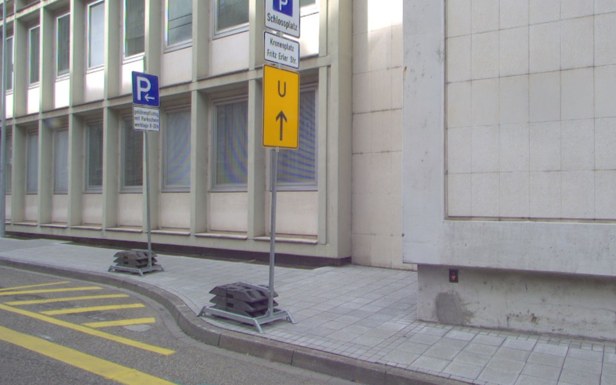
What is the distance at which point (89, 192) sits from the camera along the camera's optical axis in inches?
595

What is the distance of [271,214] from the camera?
10556 mm

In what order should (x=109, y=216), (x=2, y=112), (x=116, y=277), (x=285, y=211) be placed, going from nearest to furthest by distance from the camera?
(x=116, y=277) → (x=285, y=211) → (x=109, y=216) → (x=2, y=112)

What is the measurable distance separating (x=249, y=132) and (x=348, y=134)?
2635 mm

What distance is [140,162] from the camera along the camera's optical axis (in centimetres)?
1473

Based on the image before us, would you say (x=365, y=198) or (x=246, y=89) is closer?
(x=365, y=198)

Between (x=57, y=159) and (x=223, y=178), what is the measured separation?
7.78 m

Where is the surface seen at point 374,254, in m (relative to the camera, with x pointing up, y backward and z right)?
(-1.20, -9.18, 1.34)

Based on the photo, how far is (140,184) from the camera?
14.7 m

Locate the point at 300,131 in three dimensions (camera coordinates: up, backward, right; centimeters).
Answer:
(71, -557, -9)

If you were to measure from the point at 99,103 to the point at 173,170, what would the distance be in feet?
11.9

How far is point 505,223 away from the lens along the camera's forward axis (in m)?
4.87

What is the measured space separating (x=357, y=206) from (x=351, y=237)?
621mm

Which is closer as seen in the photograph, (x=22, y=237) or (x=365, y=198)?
(x=365, y=198)

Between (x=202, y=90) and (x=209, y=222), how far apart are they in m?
3.19

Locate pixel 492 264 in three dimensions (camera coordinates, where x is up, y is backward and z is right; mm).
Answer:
(-753, -4882, 2008)

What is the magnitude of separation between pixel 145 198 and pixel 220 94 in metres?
3.57

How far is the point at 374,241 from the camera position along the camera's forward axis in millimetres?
9175

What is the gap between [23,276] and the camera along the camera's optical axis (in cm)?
964

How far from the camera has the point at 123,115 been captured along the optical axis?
554 inches

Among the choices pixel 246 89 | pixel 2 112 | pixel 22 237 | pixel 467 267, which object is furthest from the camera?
pixel 2 112

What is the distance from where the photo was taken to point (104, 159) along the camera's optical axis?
52.6 ft

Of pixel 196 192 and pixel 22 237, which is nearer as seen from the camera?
pixel 196 192
